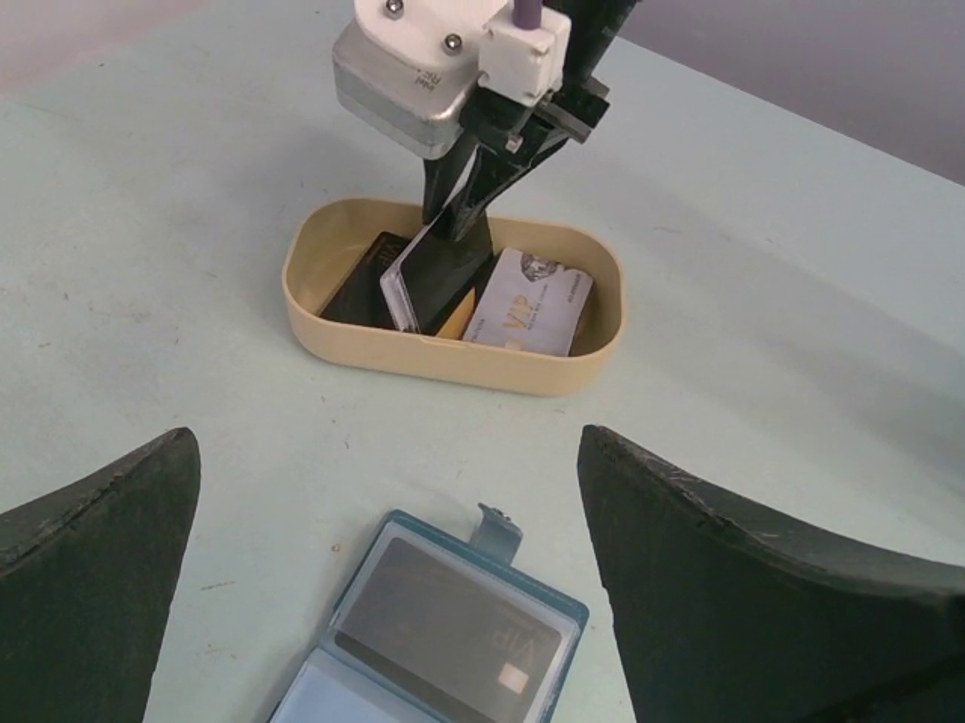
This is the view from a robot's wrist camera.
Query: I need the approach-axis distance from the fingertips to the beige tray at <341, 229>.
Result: Estimated 9.6 inches.
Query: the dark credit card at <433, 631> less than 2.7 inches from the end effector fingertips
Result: No
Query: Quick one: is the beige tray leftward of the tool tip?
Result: Yes
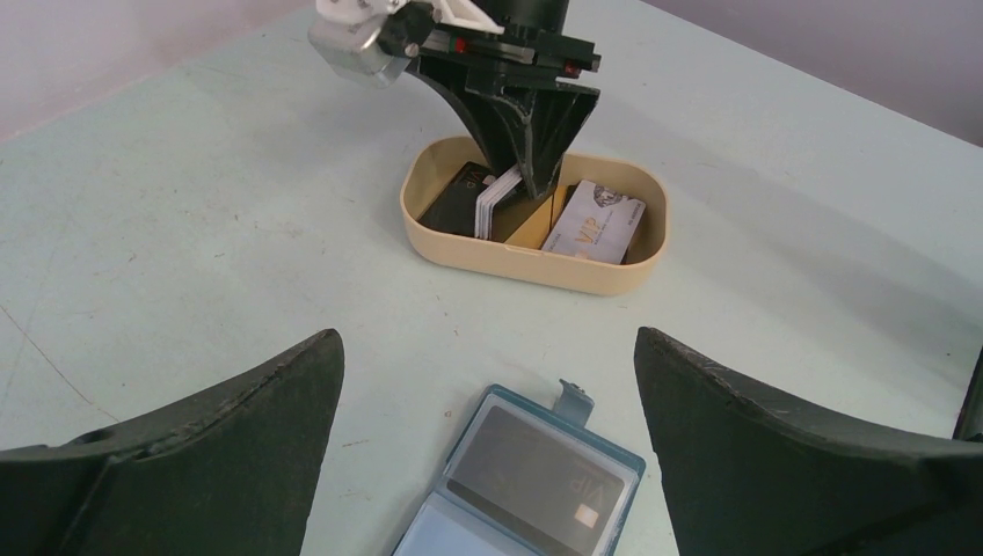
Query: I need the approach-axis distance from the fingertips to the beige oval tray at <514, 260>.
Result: Estimated 5.6 inches.
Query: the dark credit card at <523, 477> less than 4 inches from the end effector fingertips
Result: No
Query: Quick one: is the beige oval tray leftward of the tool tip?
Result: No
